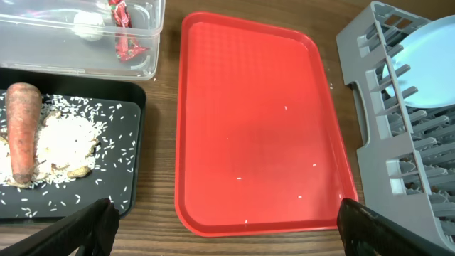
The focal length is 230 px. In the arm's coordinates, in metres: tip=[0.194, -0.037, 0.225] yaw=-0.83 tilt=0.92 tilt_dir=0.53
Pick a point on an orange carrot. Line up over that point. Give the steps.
Orange carrot: pixel (23, 92)
Spot straight below the gripper: (179, 228)
Offset right in the picture: about -0.211 m
Offset up in the picture: about 0.153 m
Picture right, in the arm's axes = (cos(yaw), sin(yaw)) = (cos(-0.83), sin(-0.83)) = (0.675, -0.738)
Picture up, in the arm's axes = (-sin(yaw), cos(yaw)) = (0.738, 0.675)
Move = offset right * picture right + offset up * picture up = -0.211 * (0.675, -0.738) + 0.153 * (0.738, 0.675) = (-0.030, 0.259) m
Target = tip + move = (0.194, -0.037) + (-0.030, 0.259) = (0.164, 0.222) m
Length of the move = sqrt((-0.030)^2 + 0.259^2) = 0.261 m
Lined up before the move (within 0.02 m)? 0.261 >= 0.02, so no
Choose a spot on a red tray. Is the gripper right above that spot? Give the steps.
Red tray: pixel (264, 182)
Spot straight below the gripper: (179, 228)
Offset right in the picture: about 0.126 m
Offset up in the picture: about 0.068 m
Picture right, in the arm's axes = (cos(yaw), sin(yaw)) = (cos(-0.83), sin(-0.83)) = (0.675, -0.738)
Picture up, in the arm's axes = (-sin(yaw), cos(yaw)) = (0.738, 0.675)
Move = offset right * picture right + offset up * picture up = 0.126 * (0.675, -0.738) + 0.068 * (0.738, 0.675) = (0.135, -0.047) m
Target = tip + move = (0.194, -0.037) + (0.135, -0.047) = (0.329, -0.084) m
Length of the move = sqrt(0.135^2 + (-0.047)^2) = 0.143 m
Lined up (within 0.02 m)? 0.143 >= 0.02, so no
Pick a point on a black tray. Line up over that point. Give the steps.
Black tray: pixel (111, 92)
Spot straight below the gripper: (179, 228)
Offset right in the picture: about -0.117 m
Offset up in the picture: about 0.180 m
Picture right, in the arm's axes = (cos(yaw), sin(yaw)) = (cos(-0.83), sin(-0.83)) = (0.675, -0.738)
Picture up, in the arm's axes = (-sin(yaw), cos(yaw)) = (0.738, 0.675)
Move = offset right * picture right + offset up * picture up = -0.117 * (0.675, -0.738) + 0.180 * (0.738, 0.675) = (0.054, 0.208) m
Target = tip + move = (0.194, -0.037) + (0.054, 0.208) = (0.248, 0.171) m
Length of the move = sqrt(0.054^2 + 0.208^2) = 0.215 m
Lined up before the move (within 0.02 m)? 0.215 >= 0.02, so no
